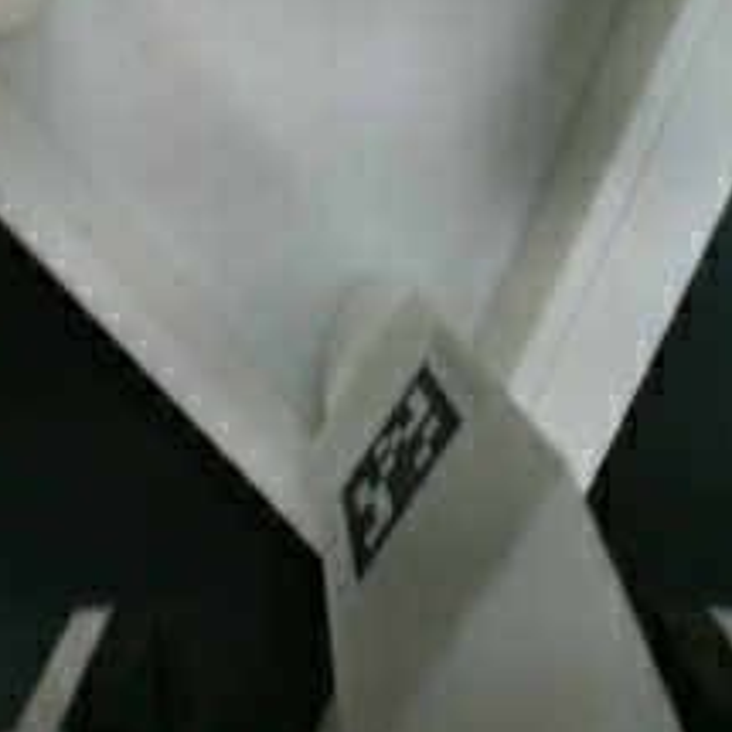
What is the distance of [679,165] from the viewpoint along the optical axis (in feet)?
0.410

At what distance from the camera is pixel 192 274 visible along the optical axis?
0.473ft

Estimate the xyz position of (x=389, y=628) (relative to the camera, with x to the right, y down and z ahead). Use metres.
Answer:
(0.003, 0.019, 0.071)

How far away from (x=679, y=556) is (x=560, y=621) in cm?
14.2

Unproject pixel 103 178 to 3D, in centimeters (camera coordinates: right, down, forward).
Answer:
(-6.7, -2.7, 13.8)

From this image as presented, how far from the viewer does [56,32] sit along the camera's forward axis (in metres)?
0.131

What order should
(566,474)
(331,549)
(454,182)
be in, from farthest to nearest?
1. (454,182)
2. (331,549)
3. (566,474)

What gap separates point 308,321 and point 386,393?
0.048 meters

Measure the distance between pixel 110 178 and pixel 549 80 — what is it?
0.380 feet

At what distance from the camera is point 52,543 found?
15.5 cm

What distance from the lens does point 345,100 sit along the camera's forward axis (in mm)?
141

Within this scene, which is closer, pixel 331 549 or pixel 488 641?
pixel 488 641

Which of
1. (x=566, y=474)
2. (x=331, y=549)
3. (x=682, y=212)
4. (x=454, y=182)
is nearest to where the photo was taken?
(x=566, y=474)

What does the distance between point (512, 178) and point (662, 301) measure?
0.136 ft

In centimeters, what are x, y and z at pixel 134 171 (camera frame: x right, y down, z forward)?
(-5.9, -2.8, 13.8)

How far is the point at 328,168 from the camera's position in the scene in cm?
14.3

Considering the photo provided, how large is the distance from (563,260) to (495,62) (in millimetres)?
37

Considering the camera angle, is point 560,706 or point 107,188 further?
point 107,188

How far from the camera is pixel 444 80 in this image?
0.142m

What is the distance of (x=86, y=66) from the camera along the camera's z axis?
0.133 metres

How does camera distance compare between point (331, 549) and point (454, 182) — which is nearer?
point (331, 549)

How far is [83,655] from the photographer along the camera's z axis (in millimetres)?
73
